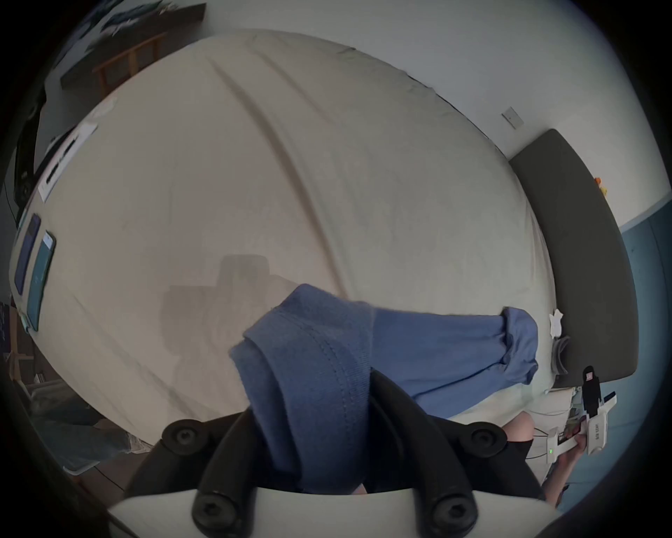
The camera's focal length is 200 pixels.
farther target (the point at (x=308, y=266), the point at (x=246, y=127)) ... The point at (x=246, y=127)
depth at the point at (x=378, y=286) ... 235mm
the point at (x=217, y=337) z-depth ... 168mm
